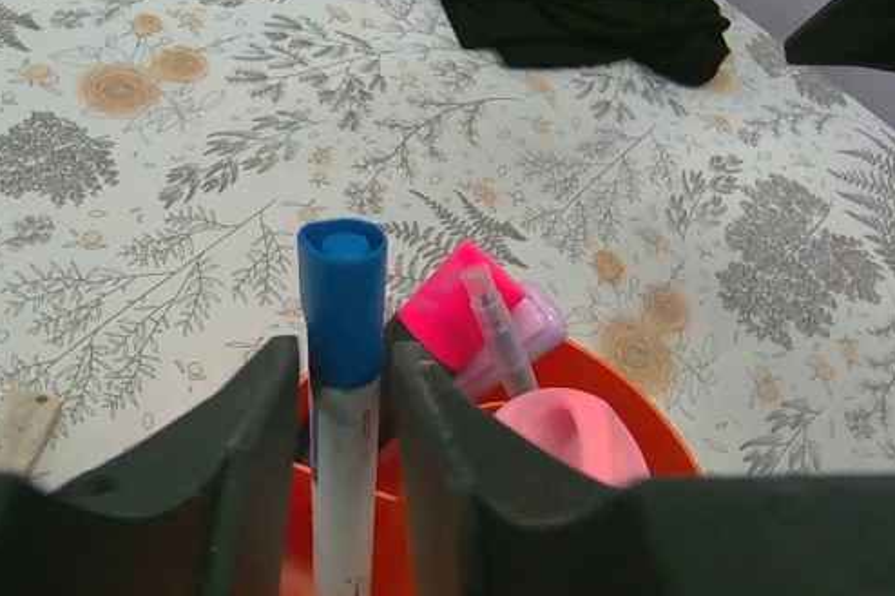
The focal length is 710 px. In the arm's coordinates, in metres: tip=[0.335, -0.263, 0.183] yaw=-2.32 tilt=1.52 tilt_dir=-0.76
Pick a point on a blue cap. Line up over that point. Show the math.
Blue cap: pixel (339, 250)
Where the gripper would land: (345, 356)
Error right in the image: about -0.008 m
Error up in the image: about 0.007 m
Image right, in the arm's axes = (cos(yaw), sin(yaw)) = (cos(-2.32), sin(-2.32)) = (-0.681, -0.732)
Image up, in the arm's axes = (-sin(yaw), cos(yaw)) = (0.732, -0.681)
Move = error right * image right + error up * image up = -0.008 * (-0.681, -0.732) + 0.007 * (0.732, -0.681) = (0.011, 0.001) m
New position = tip + move = (0.335, -0.263) + (0.011, 0.001) = (0.346, -0.262) m
Distance to move = sqrt(0.011^2 + 0.001^2) = 0.011 m
Lined up before the move (within 0.02 m)? 0.011 < 0.02, so yes
